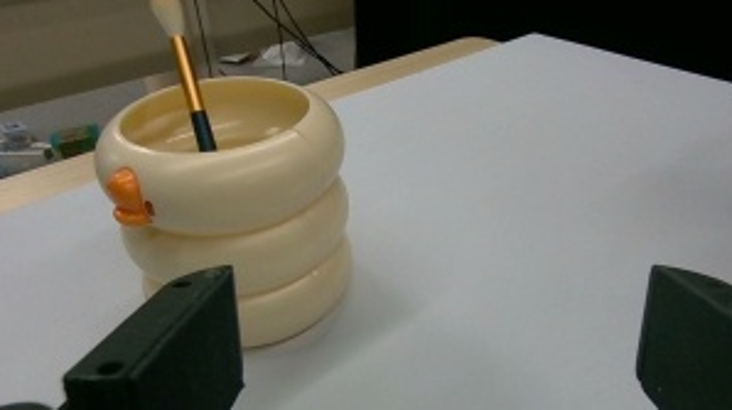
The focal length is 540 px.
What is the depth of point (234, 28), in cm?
163.1
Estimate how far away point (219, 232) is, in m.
0.204
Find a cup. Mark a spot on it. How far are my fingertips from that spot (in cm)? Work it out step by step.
Where the fingertips would meet: at (443, 293), depth: about 11.4 cm
Cup: at (234, 209), depth: about 19.9 cm
Ahead = object depth - fingertip depth = 19.9 - 11.4 = 8.5 cm
Right of the fingertips: about -7.1 cm
Down from the fingertips: about -2.6 cm
Distance = sqrt(ahead^2 + right^2 + down^2) = sqrt(8.5^2 + (-7.1)^2 + (-2.6)^2) = 11.4 cm
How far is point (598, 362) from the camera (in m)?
0.246
